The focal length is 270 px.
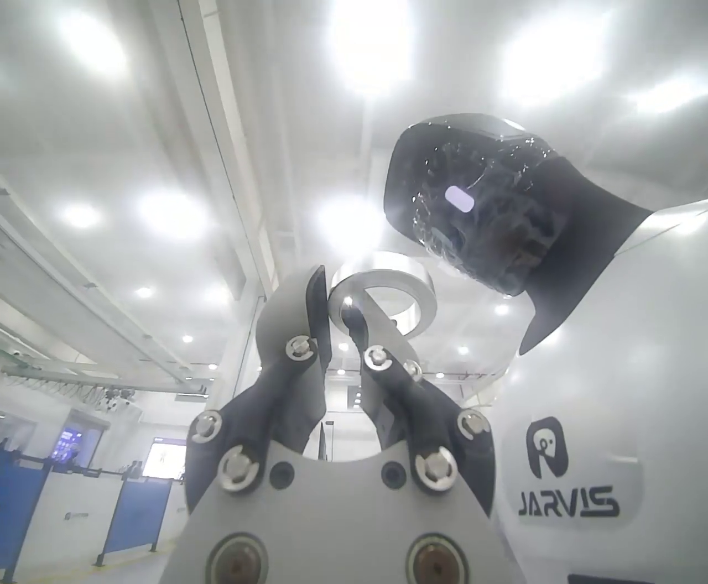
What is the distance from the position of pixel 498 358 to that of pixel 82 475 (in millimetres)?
9095

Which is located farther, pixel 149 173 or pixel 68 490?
pixel 149 173

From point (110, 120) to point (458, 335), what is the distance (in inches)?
320.43

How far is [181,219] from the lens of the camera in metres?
4.42

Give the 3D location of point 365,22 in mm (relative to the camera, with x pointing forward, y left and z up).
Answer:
(3025, -281, 3285)

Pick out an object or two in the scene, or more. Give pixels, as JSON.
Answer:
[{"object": "smooth metal ring", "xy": [386, 287]}]

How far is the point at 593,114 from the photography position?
3.08m

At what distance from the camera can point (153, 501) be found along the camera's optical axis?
3.42m

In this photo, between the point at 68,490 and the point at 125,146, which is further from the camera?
the point at 125,146

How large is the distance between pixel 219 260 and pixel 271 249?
1.41 metres

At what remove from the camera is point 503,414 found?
19.9 centimetres

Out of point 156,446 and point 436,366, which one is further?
point 436,366

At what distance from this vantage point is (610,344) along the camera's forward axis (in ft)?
0.43

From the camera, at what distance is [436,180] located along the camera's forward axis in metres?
0.28

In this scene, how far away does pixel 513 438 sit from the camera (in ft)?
0.56

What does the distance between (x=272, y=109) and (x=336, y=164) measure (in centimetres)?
133.8

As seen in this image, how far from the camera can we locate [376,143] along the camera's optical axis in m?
4.19

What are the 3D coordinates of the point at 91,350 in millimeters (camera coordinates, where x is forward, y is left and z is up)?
(4729, 4736, -1118)
